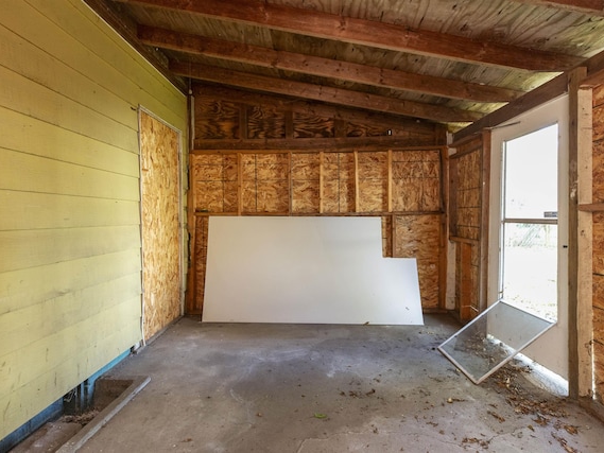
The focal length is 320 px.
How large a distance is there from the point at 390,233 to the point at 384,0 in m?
2.95

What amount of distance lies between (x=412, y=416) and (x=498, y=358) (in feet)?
4.37

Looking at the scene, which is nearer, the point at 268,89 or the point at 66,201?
the point at 66,201

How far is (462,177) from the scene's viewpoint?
4.18 metres

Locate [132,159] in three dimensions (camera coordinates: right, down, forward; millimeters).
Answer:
(-1647, -649, 3074)

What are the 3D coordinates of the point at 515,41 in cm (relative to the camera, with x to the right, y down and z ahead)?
(169, -146, 251)

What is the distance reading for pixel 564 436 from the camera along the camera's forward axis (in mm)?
1977

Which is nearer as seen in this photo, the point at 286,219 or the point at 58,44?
the point at 58,44

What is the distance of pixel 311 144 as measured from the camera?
15.0 feet

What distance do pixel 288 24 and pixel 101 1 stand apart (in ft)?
5.18

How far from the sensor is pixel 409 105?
4049 mm

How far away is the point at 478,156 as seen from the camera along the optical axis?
12.4 ft

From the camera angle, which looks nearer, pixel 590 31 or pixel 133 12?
pixel 590 31

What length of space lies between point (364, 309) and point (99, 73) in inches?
147

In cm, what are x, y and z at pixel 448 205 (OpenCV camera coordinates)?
(204, -30, 441)

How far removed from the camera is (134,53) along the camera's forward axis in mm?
3154

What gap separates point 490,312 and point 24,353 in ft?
13.2

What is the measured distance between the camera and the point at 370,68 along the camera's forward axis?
3.33 metres

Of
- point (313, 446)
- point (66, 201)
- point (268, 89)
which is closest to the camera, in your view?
point (313, 446)

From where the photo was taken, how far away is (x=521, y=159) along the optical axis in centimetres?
313

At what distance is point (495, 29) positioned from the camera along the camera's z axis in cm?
240

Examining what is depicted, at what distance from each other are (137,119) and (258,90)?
1.87 metres

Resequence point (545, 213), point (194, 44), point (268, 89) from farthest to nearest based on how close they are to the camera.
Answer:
point (268, 89)
point (194, 44)
point (545, 213)
